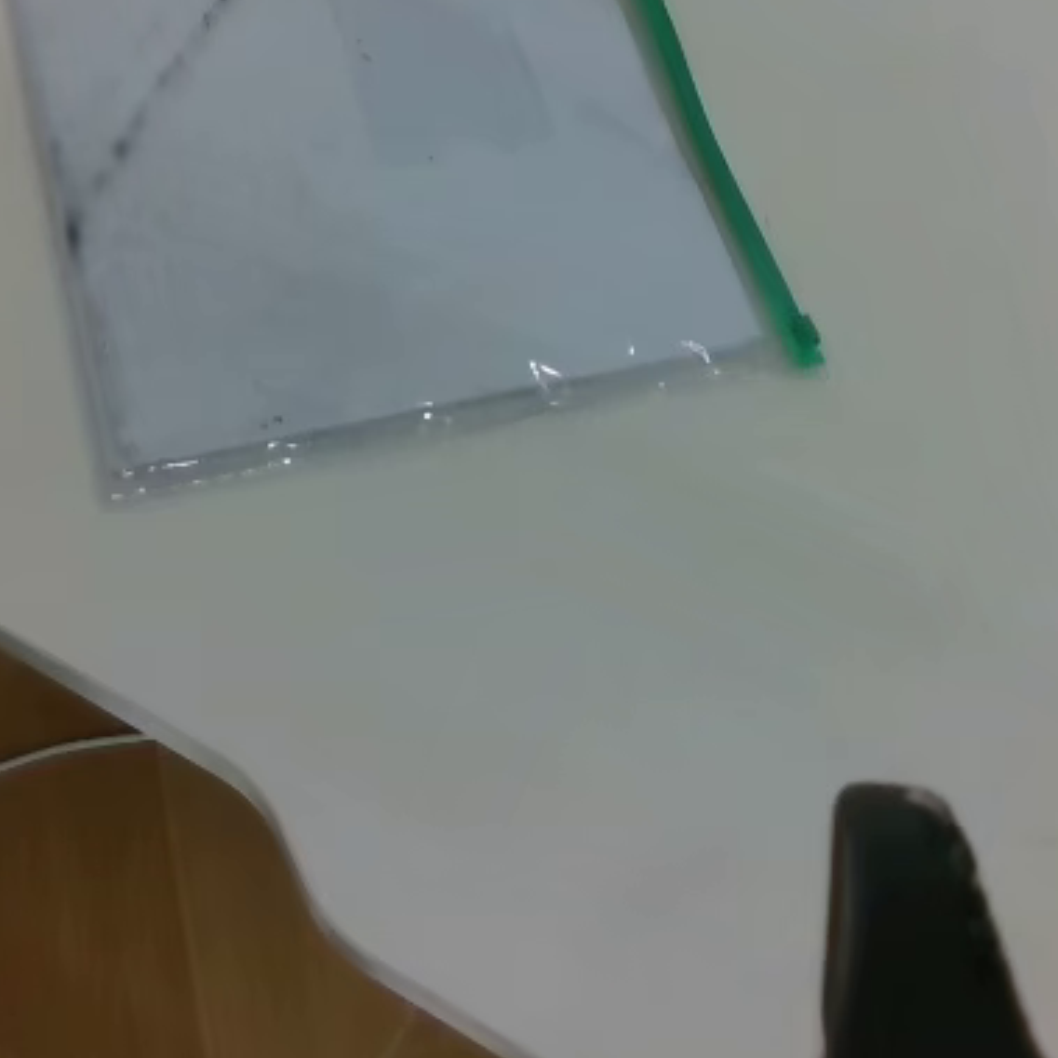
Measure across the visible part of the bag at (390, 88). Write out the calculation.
Real size ≈ 22.1 cm
Edge pixels: (42, 159), (639, 38)
Apparent size = √((639 − 42)² + (159 − 38)²) = 609 px
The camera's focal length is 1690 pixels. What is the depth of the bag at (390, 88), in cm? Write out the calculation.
Depth = focal length × real size / apparent size = 1690 × 22.1 / 609 = 61.3 cm
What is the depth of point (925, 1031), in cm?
9.0
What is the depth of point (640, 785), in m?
0.487
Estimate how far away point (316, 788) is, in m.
0.478
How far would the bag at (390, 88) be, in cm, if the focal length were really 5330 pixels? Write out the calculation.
Depth = focal length × real size / apparent size = 5330 × 22.1 / 609 = 193.4 cm
